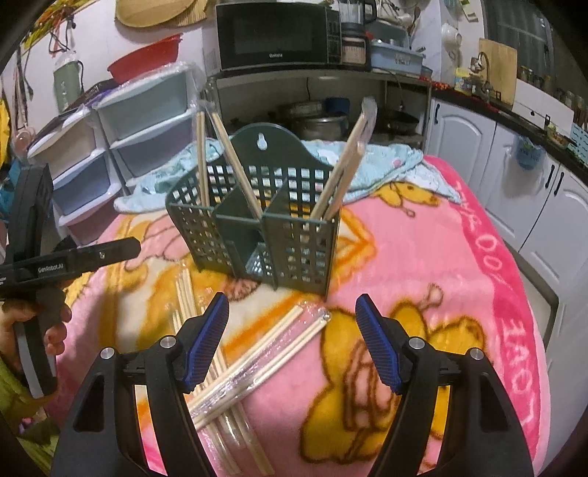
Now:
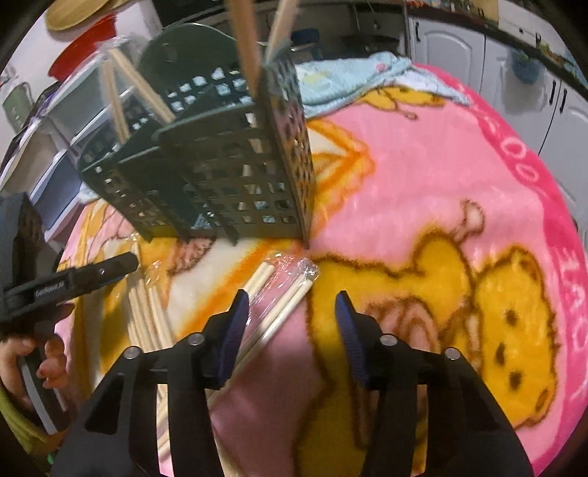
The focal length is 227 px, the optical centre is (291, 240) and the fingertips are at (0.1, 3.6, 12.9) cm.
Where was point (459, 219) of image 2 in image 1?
[424, 295]
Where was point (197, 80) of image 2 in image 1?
[277, 170]
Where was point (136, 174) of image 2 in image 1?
[223, 227]
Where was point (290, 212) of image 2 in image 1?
[322, 278]
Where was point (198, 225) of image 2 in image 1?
[251, 271]
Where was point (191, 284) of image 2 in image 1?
[239, 311]
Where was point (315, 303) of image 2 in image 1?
[326, 335]
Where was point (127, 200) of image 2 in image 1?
[194, 237]
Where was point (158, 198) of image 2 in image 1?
[233, 247]
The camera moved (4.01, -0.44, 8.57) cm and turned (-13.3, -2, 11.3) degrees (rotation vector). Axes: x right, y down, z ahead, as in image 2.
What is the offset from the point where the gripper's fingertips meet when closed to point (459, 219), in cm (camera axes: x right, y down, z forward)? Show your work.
Match in image 1: (424, 295)
Lens distortion: too large to triangulate
Depth by eye ≈ 13.1 cm
Right of the camera ≈ 12.2 cm
Down from the camera ≈ -1.6 cm
Offset = (right, down, depth) − fingertips = (12.2, -1.6, 13.1) − (0.1, 3.6, 12.9) = (12.1, -5.2, 0.2) cm
If I closed now, would that point be between the fingertips? no
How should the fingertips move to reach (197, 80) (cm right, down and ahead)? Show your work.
Match in image 1: (277, 170)
Lens distortion: too large to triangulate
Depth by eye ≈ 12.2 cm
Right of the camera ≈ -6.8 cm
Down from the camera ≈ -11.6 cm
Offset = (right, down, depth) − fingertips = (-6.8, -11.6, 12.2) − (0.1, 3.6, 12.9) = (-6.9, -15.2, -0.7) cm
If I closed now, would that point be between the fingertips? no
